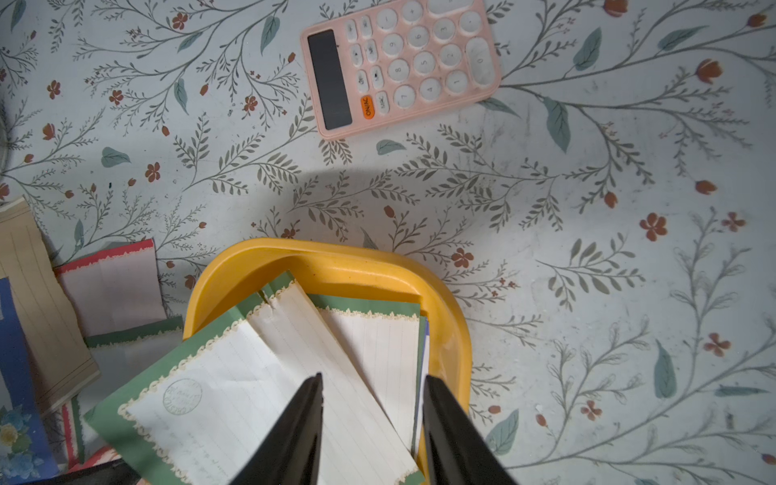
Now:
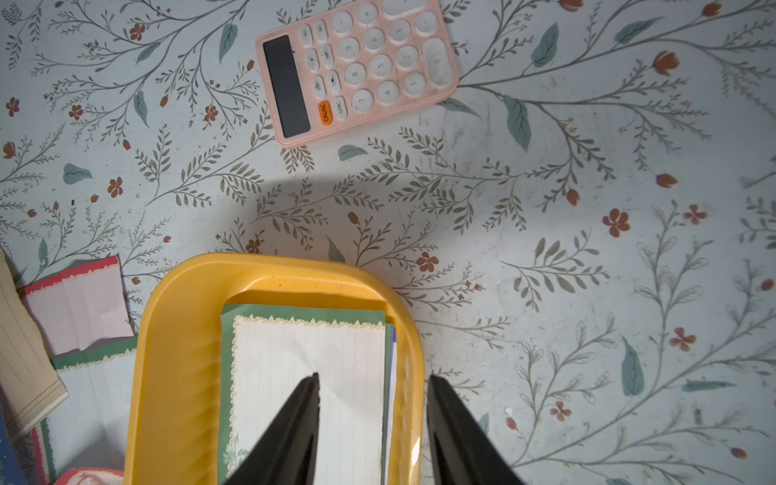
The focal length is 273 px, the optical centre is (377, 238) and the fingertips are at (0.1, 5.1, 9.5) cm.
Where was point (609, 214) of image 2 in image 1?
[647, 218]
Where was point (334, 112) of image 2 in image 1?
[376, 107]
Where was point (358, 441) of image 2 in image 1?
[389, 429]
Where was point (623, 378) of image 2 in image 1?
[655, 381]
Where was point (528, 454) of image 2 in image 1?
[557, 451]
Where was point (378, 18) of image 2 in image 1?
[422, 16]
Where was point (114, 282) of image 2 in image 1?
[149, 264]
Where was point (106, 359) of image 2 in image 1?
[139, 339]
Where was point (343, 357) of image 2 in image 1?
[377, 347]
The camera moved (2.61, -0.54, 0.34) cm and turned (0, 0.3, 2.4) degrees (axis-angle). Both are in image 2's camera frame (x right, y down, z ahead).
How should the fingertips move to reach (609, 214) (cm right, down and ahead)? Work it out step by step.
Match in image 1: (647, 218)
Lens distortion: small
Without the rotation = (647, 218) rotated by (0, -0.3, -2.4) degrees = (643, 207)
Shift in x = 643 − 609 = 34 px
Pixels from centre = 643 − 377 = 266 px
Depth = (focal length × move right − pixels from centre × move ahead) ÷ shift = (273 × 2.61 − 266 × 0.34) ÷ 34 = (712.53 − 90.44) ÷ 34 = 622.09 ÷ 34 = 18.3 cm
Right of the camera ≈ 15.7 cm
Down from the camera ≈ -1.5 cm
Offset = (right, down, depth) − fingertips = (15.7, -1.5, 18.3) − (0.1, 5.1, 9.5) = (15.6, -6.6, 8.8) cm
Would the fingertips close on that exact spot? no
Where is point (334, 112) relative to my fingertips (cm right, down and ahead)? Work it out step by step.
Match in image 1: (376, 107)
Lens distortion: small
Without the rotation = (376, 107) rotated by (0, -0.3, -2.4) degrees = (369, 107)
Shift in x = 369 − 334 = 35 px
Pixels from centre = 369 − 377 = -8 px
Depth = (focal length × move right − pixels from centre × move ahead) ÷ shift = (273 × 2.61 − (-8) × 0.34) ÷ 35 = (712.53 − (-2.72)) ÷ 35 = 715.25 ÷ 35 = 20.4 cm
Right of the camera ≈ -3.2 cm
Down from the camera ≈ -8.8 cm
Offset = (right, down, depth) − fingertips = (-3.2, -8.8, 20.4) − (0.1, 5.1, 9.5) = (-3.3, -13.9, 10.9) cm
Would the fingertips close on that exact spot? no
